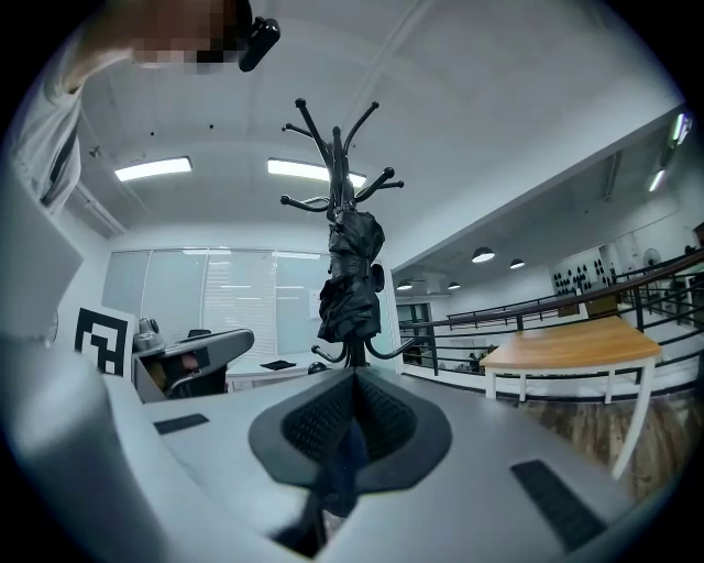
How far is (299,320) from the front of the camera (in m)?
2.595

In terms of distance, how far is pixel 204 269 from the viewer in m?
2.138

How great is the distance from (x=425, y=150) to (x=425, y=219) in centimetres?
115.7

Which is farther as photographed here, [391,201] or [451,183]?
[391,201]

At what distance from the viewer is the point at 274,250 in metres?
2.691

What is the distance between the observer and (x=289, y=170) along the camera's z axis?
1.704 meters

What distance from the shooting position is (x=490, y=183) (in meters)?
1.579

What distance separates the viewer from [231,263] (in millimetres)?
2358

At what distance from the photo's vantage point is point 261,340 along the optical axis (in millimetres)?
2262

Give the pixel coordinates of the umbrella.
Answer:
(350, 280)

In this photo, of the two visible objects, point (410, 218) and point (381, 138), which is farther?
point (410, 218)

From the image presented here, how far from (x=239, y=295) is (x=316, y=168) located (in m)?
2.137

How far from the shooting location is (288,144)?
6.308 feet

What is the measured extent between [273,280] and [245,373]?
1629 mm

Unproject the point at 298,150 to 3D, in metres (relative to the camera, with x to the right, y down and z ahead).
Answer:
(-0.829, -1.991, 2.039)

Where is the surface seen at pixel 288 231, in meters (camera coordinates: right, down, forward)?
(-1.208, -0.947, 2.894)

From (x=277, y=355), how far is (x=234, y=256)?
5.732ft
